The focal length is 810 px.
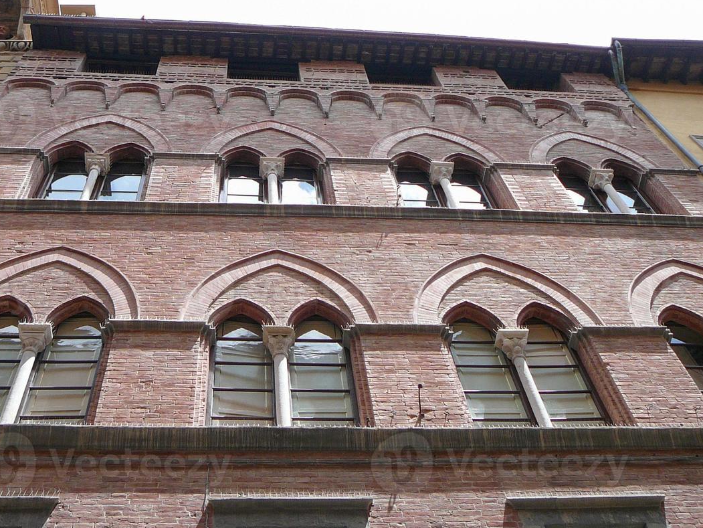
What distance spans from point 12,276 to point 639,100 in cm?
1039

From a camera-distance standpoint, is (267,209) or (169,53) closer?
(267,209)

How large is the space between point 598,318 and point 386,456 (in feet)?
10.3

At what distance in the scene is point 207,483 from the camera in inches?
242

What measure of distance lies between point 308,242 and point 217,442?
322 centimetres

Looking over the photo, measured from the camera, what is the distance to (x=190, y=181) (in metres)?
10.2

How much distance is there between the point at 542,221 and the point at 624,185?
256 cm

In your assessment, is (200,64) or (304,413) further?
(200,64)

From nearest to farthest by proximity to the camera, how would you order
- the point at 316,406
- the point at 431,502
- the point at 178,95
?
the point at 431,502 < the point at 316,406 < the point at 178,95

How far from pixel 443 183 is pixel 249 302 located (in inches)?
151

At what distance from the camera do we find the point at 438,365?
24.9ft

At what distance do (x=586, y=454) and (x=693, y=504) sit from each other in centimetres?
88

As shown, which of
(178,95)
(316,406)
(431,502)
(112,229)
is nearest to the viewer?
(431,502)

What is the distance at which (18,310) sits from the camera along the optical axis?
7.86 m

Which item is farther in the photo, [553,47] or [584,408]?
[553,47]

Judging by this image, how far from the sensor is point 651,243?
9818 mm

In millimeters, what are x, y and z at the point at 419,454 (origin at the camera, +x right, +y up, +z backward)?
(548, -1532, -6506)

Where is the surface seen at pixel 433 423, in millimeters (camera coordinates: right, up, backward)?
(697, -1367, -6929)

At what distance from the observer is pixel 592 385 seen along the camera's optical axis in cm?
787

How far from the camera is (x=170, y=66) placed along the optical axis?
42.8 feet

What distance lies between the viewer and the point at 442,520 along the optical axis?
6.04 meters

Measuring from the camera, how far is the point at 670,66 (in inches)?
561

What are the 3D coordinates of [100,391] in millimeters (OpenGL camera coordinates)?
(-2157, -1093, -6940)
